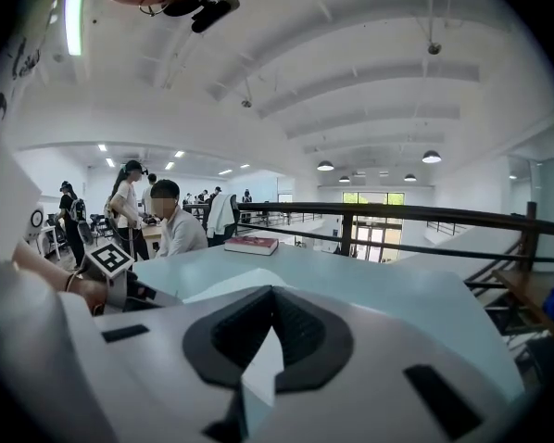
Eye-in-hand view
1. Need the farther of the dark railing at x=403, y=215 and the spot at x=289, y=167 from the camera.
The spot at x=289, y=167 sits farther back.
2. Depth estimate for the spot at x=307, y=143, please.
5.36 m from the camera.
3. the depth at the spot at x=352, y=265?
0.57 m or so.
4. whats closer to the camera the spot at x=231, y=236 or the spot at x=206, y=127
The spot at x=231, y=236.
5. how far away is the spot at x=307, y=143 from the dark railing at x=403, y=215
approx 5.81 m
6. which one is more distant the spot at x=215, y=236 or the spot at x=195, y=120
Farther: the spot at x=195, y=120
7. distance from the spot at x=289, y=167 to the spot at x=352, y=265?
approx 5.32 m
